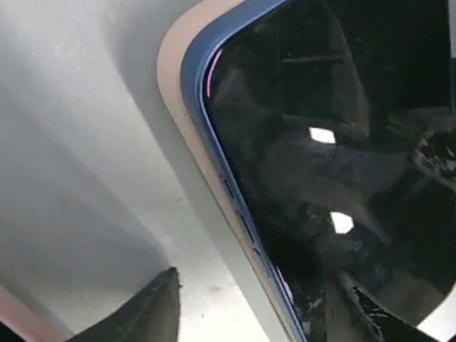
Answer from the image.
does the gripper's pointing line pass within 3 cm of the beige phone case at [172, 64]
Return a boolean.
False
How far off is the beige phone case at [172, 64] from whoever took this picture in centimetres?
11.5 cm.
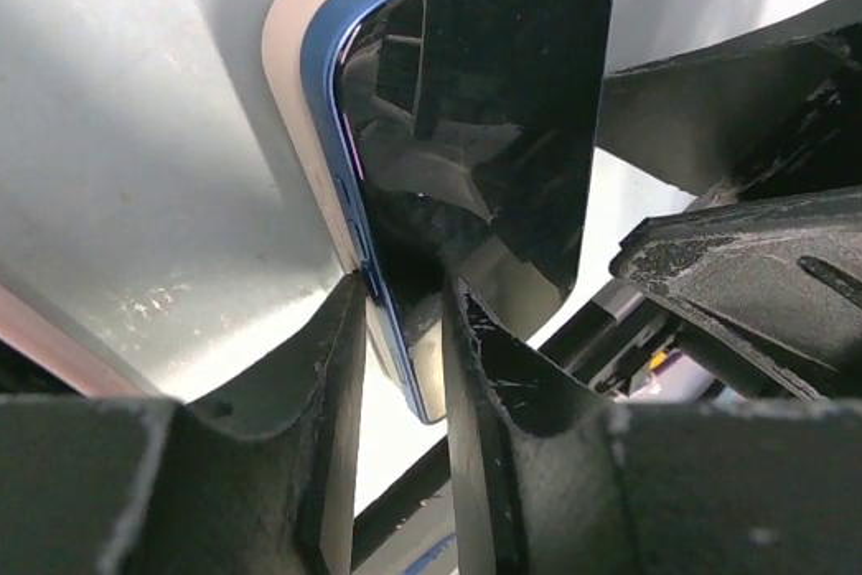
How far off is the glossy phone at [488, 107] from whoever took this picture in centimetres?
12.5 cm.
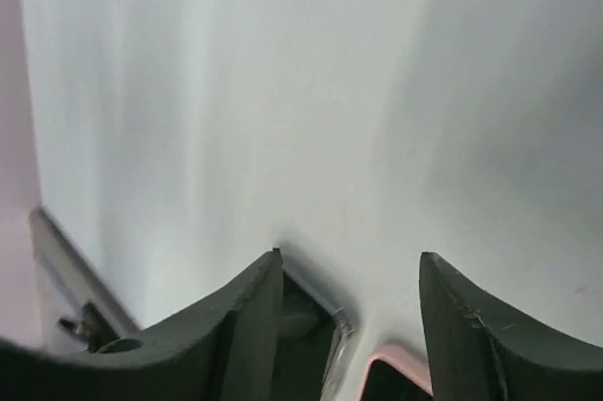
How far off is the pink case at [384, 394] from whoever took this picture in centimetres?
23.2 cm.
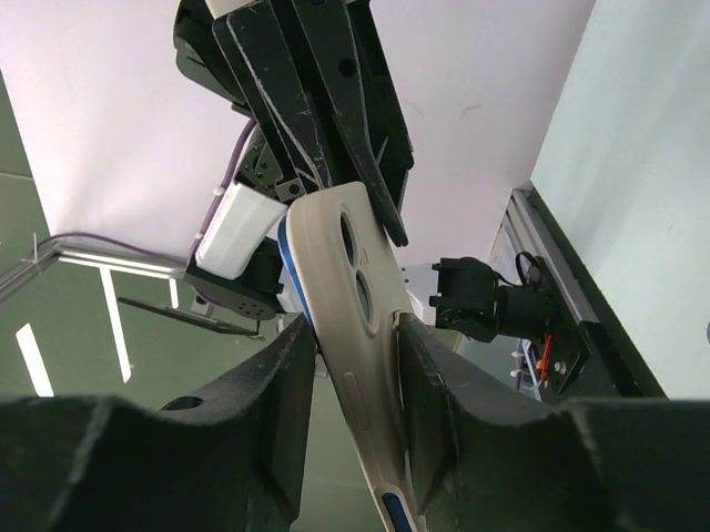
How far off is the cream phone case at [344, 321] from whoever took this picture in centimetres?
11.3 cm.
